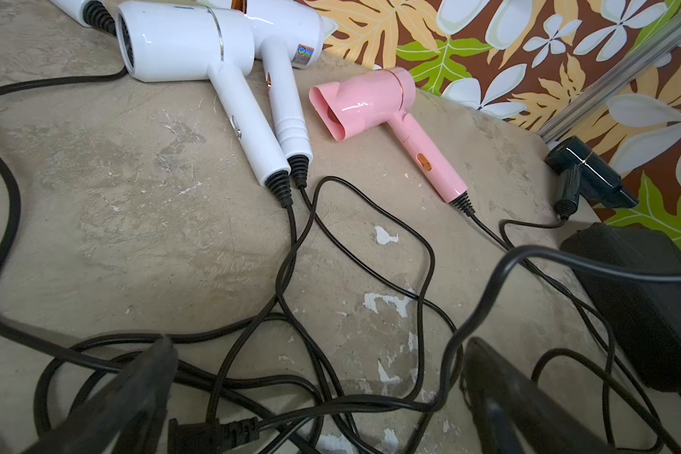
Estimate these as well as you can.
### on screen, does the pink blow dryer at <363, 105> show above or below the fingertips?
Above

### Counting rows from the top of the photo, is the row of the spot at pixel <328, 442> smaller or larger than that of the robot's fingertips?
Larger

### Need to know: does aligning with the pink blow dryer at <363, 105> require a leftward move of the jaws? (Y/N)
N

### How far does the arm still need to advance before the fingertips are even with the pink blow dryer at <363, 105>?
About 0.289 m

